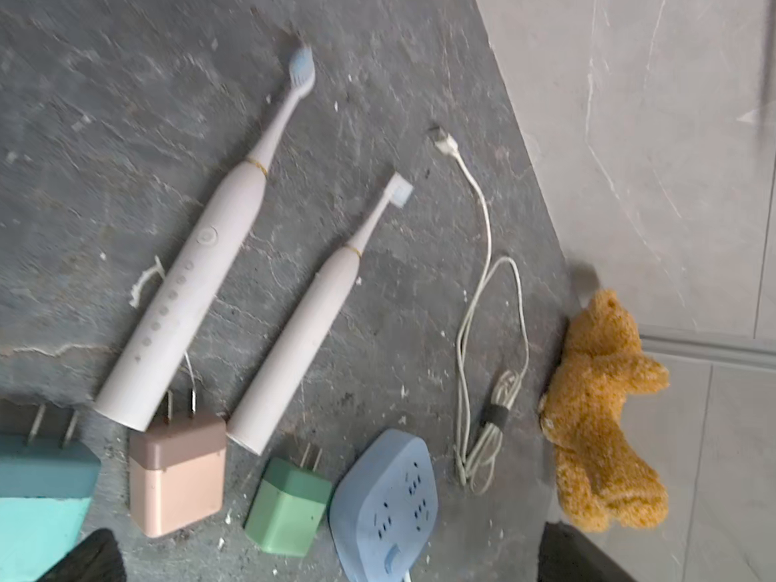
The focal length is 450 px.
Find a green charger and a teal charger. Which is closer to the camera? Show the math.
Green charger: pixel (289, 508), depth ≈ 26.4 cm
Teal charger: pixel (21, 502), depth ≈ 16.5 cm
Depths: 16.5 < 26.4
Answer: teal charger
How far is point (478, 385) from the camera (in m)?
0.496
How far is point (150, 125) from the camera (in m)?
0.213
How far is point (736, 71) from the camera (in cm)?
40.4
